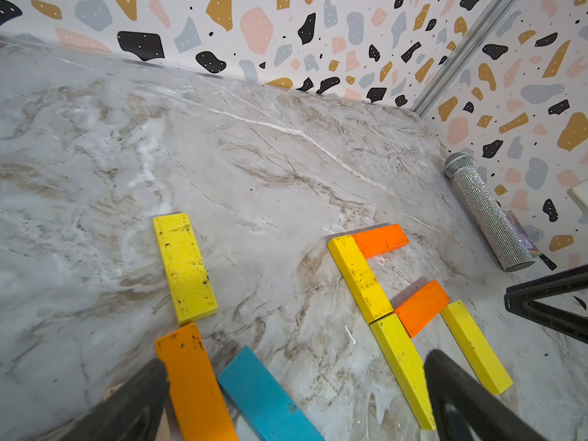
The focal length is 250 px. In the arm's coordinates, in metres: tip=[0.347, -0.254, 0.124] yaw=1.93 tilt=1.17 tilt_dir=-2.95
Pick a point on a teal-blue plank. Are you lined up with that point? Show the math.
Teal-blue plank: at (270, 411)
Where the gripper would land if lowered straight down: (234, 399)
Error right in the picture ≈ 0.026 m
Error up in the picture ≈ -0.005 m
Picture right, in the arm's axes = (cos(yaw), sin(yaw)) = (cos(1.93), sin(1.93)) = (-0.352, 0.936)
Picture up, in the arm's axes = (-sin(yaw), cos(yaw)) = (-0.936, -0.352)
Move = error right * picture right + error up * picture up = 0.026 * (-0.352, 0.936) + (-0.005) * (-0.936, -0.352) = (-0.004, 0.026) m
Goal = tip + move = (0.347, -0.254) + (-0.004, 0.026) = (0.343, -0.228) m
Length of the move = sqrt((-0.004)^2 + 0.026^2) = 0.026 m
Lined up (within 0.02 m)? 0.026 >= 0.02, so no
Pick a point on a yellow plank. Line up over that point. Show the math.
Yellow plank: at (186, 274)
Where the gripper would land if lowered straight down: (234, 399)
Error right in the picture ≈ -0.049 m
Error up in the picture ≈ 0.078 m
Picture right, in the arm's axes = (cos(yaw), sin(yaw)) = (cos(1.93), sin(1.93)) = (-0.352, 0.936)
Picture up, in the arm's axes = (-sin(yaw), cos(yaw)) = (-0.936, -0.352)
Move = error right * picture right + error up * picture up = -0.049 * (-0.352, 0.936) + 0.078 * (-0.936, -0.352) = (-0.056, -0.073) m
Goal = tip + move = (0.347, -0.254) + (-0.056, -0.073) = (0.291, -0.327) m
Length of the move = sqrt((-0.056)^2 + (-0.073)^2) = 0.092 m
Lined up before the move (within 0.02 m)? 0.092 >= 0.02, so no
